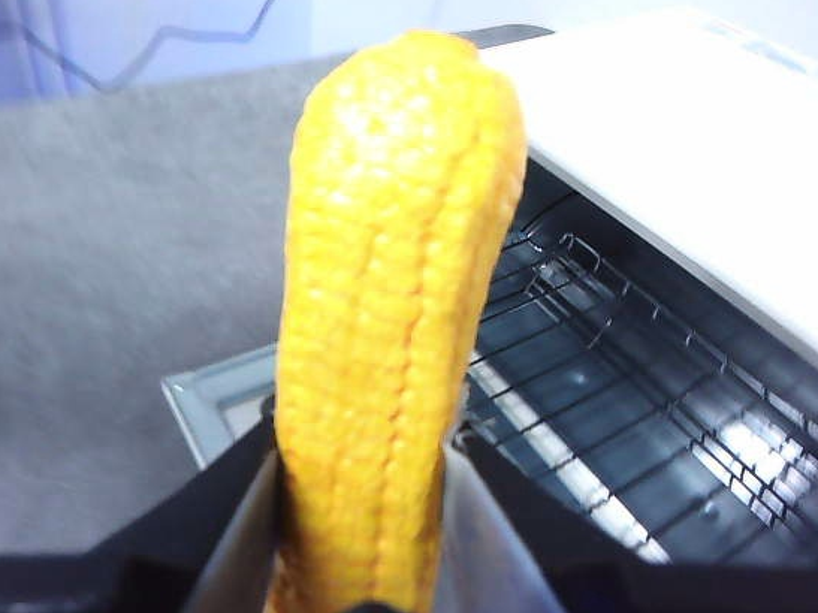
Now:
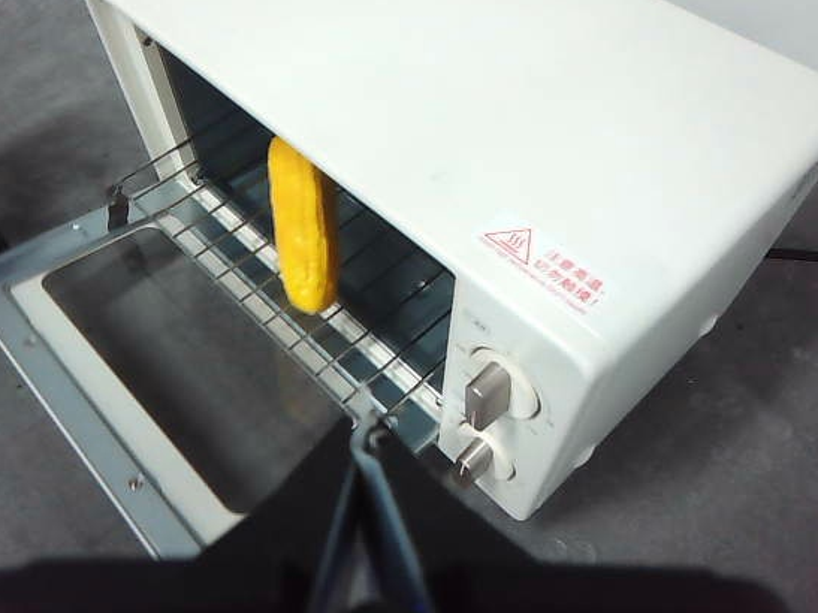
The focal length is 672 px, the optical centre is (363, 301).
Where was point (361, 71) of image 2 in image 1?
[795, 210]
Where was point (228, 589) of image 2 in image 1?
on the gripper
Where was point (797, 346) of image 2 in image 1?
out of view
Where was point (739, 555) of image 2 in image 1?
out of view
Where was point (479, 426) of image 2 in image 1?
out of view
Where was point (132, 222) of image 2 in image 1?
hidden
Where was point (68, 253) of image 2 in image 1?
hidden
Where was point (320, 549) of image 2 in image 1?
on the gripper
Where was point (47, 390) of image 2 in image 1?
hidden
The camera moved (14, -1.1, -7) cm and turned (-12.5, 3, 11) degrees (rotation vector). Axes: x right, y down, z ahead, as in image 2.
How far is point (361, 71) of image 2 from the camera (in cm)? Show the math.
In image 1: (795, 210)
Lens distortion: small
Without the rotation = (795, 210) rotated by (12.5, -3, -11) degrees = (734, -23)
Shift in x = 734 - 361 = 373 px
Pixels from centre = 734 - 363 = 371 px
Depth = (focal length * move right - pixels from centre * move ahead) / shift = (672 * 14 - 371 * (-7)) / 373 = (9408 - (-2597)) / 373 = 12005 / 373 = 32.2 cm
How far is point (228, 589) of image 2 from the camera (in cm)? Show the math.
In image 1: it moves with the camera, so can't triangulate
Depth by eye ~ 5.4 cm
